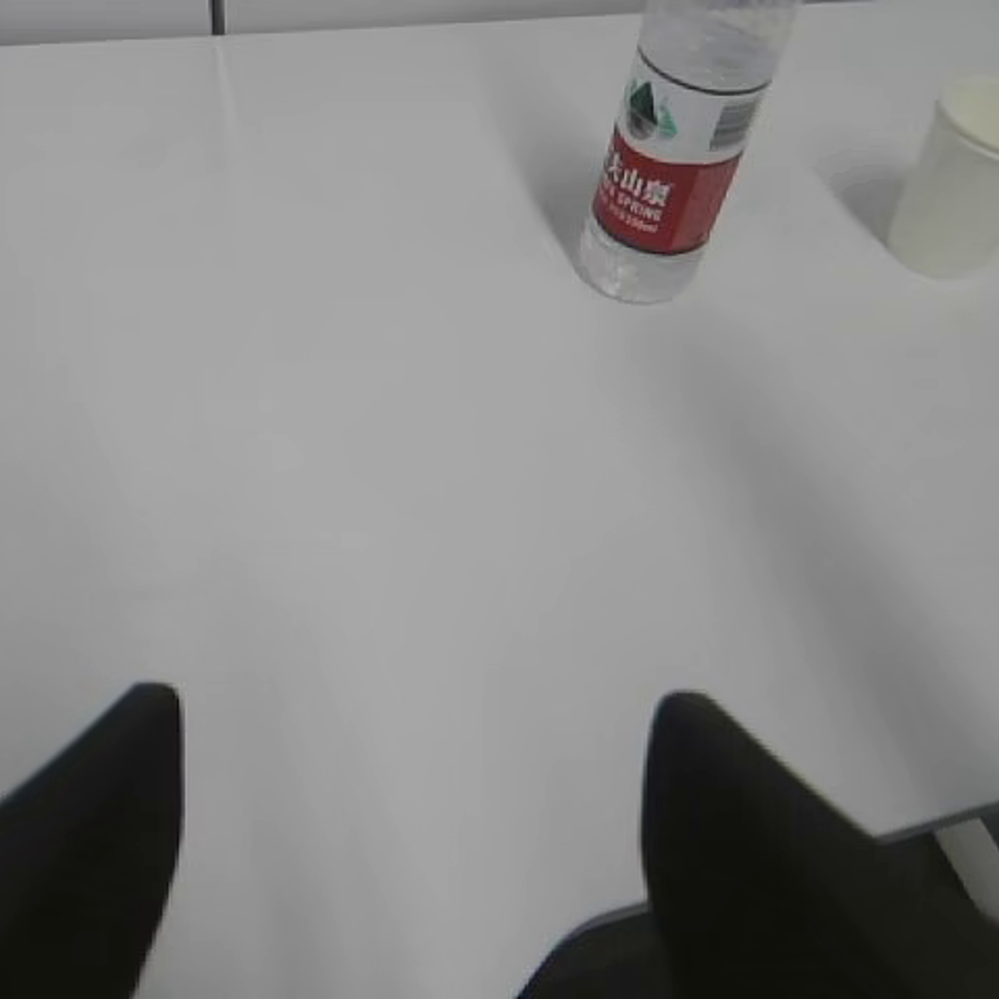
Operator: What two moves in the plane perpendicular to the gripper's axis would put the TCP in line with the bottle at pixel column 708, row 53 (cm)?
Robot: 12.2 cm to the right, 7.9 cm up.
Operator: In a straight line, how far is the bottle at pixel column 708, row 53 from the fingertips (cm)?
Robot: 39.1 cm.
